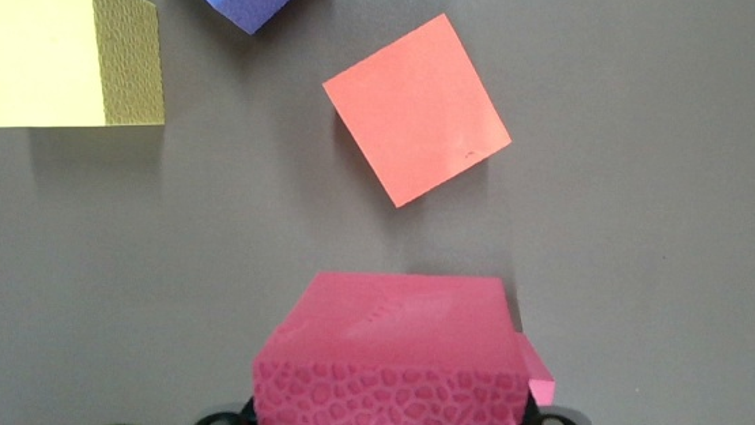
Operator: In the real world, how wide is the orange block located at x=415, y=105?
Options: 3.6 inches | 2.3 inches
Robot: 2.3 inches
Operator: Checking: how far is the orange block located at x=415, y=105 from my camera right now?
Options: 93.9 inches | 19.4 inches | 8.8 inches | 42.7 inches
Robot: 8.8 inches
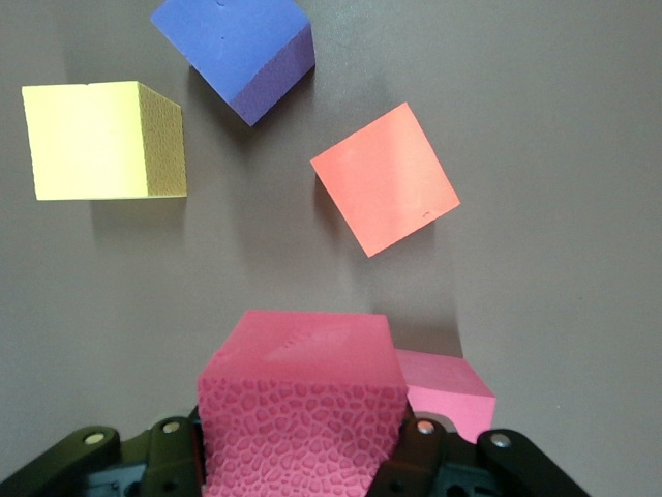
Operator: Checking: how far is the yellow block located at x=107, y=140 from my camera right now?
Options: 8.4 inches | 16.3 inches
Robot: 8.4 inches
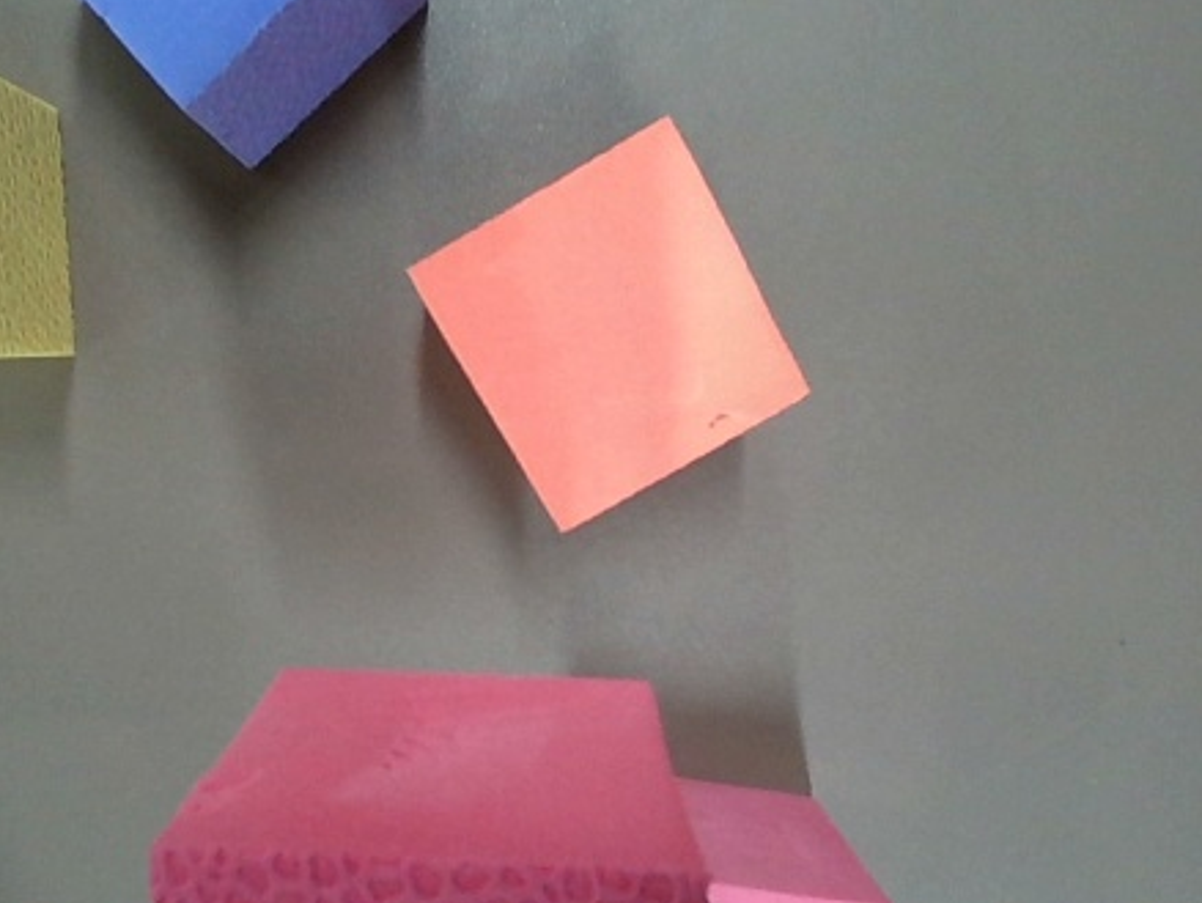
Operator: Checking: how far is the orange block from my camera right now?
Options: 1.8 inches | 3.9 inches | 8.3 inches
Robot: 8.3 inches
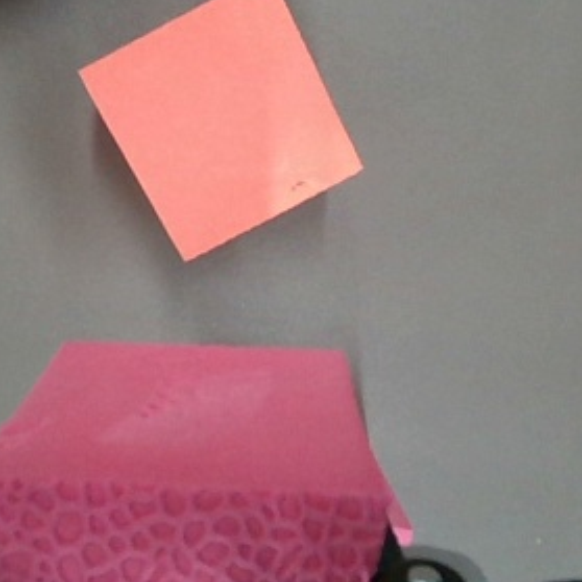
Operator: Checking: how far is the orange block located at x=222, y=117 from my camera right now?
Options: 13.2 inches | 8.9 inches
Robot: 8.9 inches
